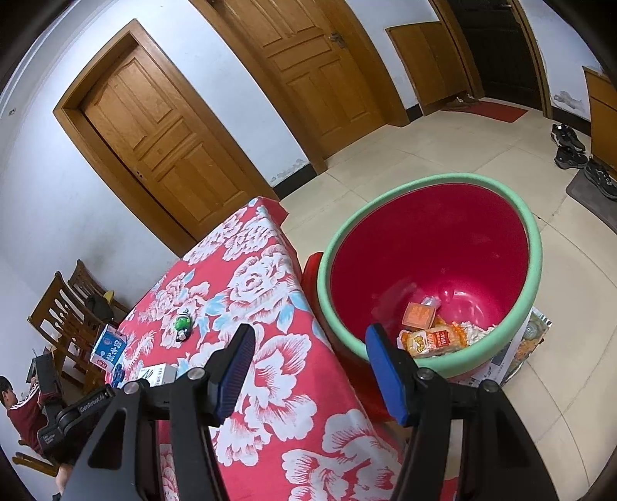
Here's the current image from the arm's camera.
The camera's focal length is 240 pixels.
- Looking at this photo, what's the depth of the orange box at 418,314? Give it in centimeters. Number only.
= 35
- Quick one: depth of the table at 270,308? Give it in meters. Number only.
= 0.24
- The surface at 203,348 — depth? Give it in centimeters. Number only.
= 25
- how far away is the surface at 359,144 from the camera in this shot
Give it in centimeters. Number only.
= 179
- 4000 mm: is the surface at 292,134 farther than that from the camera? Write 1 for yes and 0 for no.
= 0
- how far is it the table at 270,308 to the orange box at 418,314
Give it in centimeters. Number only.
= 25
